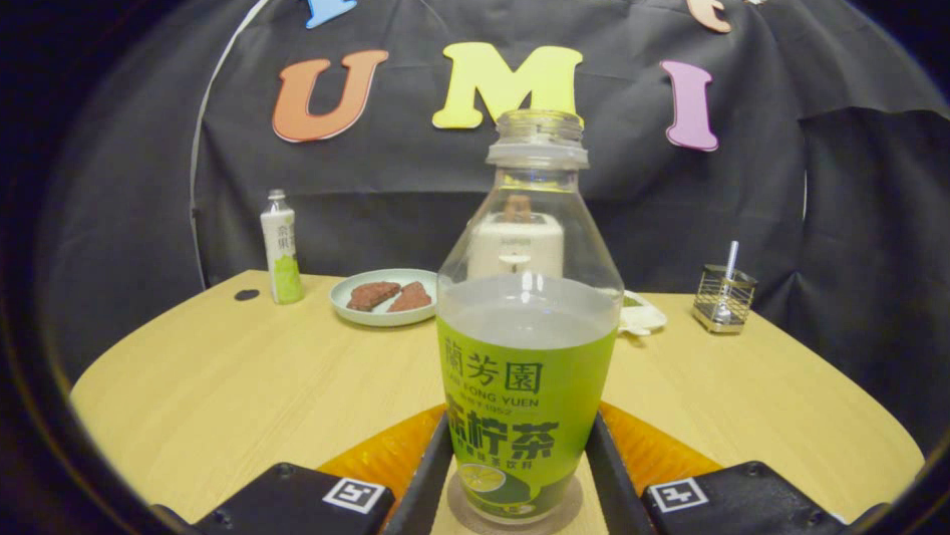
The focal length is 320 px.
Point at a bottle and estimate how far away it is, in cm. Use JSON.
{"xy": [530, 282], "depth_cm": 9.1}
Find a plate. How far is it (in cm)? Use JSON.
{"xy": [378, 317], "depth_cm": 38.8}
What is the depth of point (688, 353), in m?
0.38
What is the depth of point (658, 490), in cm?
6.3
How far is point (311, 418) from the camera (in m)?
0.21
